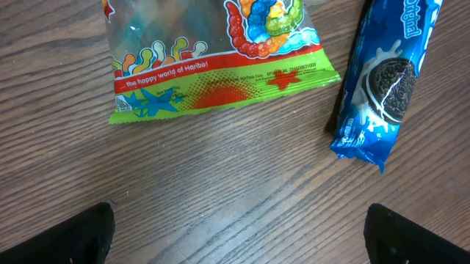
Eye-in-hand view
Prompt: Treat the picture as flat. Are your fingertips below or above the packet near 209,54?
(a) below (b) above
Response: a

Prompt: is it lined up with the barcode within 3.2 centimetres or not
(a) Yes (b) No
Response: b

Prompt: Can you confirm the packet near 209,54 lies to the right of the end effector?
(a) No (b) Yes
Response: a

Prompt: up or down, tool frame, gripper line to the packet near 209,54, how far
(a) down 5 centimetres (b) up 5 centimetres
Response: b

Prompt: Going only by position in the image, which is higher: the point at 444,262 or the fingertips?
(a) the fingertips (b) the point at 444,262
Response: a

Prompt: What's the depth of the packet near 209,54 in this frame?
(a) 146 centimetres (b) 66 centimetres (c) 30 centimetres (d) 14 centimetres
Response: d

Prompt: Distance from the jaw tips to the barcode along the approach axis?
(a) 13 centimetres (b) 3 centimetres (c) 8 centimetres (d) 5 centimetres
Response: c

